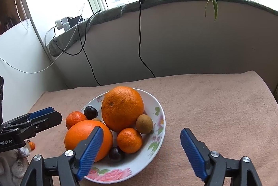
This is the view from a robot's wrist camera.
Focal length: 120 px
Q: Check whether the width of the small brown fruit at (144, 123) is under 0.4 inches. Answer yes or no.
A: No.
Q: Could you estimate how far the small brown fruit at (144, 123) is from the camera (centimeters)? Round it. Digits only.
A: 17
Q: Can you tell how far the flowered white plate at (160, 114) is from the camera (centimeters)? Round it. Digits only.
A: 18
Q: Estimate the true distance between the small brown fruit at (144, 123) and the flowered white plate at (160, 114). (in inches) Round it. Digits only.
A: 1
